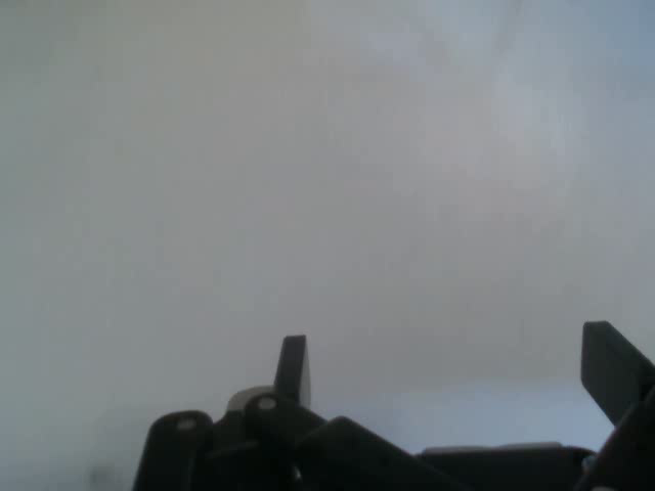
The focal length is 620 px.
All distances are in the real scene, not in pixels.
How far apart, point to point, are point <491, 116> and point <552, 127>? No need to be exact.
34 millimetres
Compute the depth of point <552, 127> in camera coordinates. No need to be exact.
343 millimetres
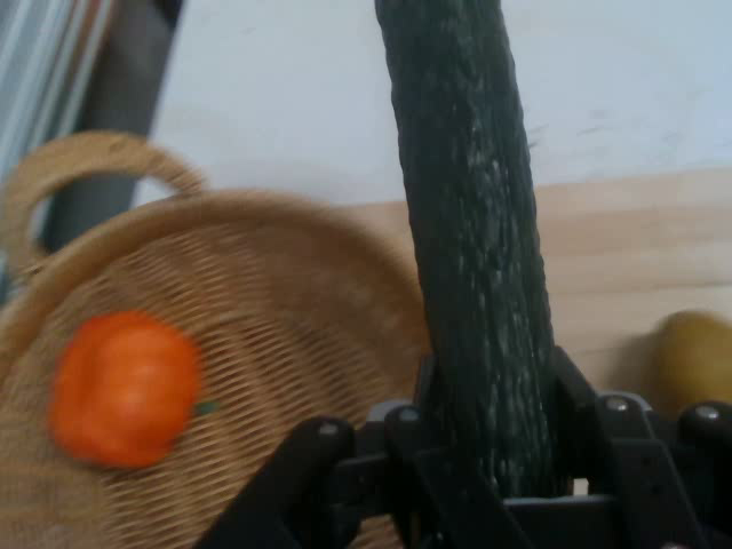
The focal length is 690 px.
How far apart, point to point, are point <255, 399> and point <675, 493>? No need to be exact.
301 millimetres
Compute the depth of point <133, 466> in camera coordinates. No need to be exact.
355 millimetres
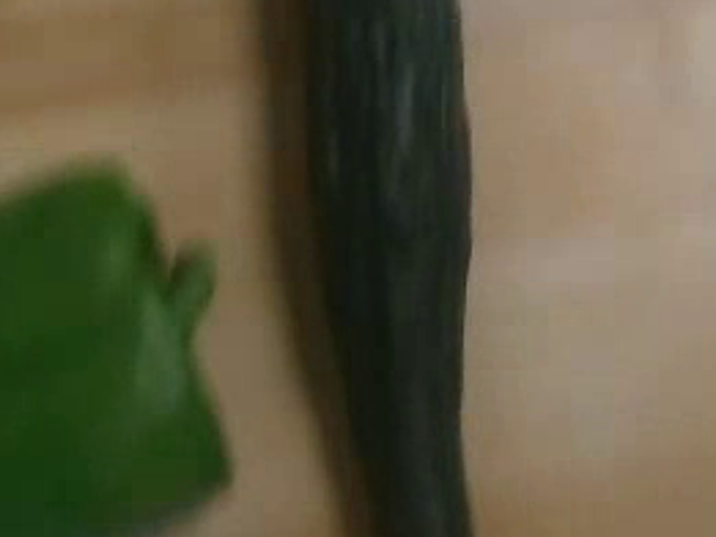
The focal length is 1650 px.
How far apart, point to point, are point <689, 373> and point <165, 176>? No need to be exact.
121 millimetres
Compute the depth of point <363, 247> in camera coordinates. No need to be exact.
342 millimetres
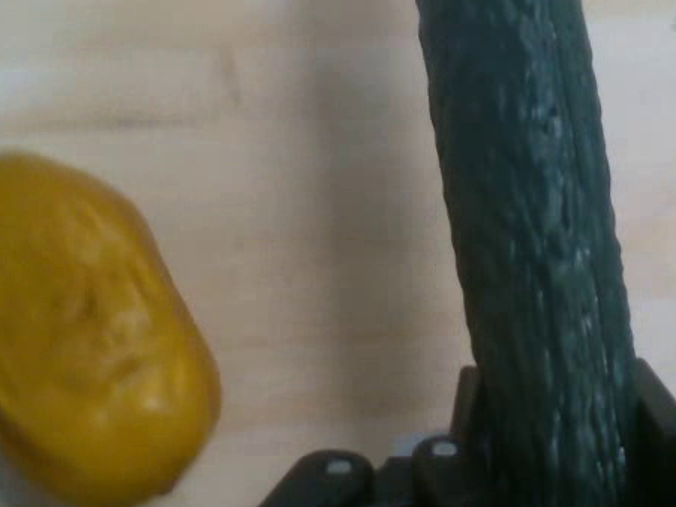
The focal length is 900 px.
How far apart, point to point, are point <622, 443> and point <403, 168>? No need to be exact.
141 millimetres
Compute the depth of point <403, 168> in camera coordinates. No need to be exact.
275 millimetres
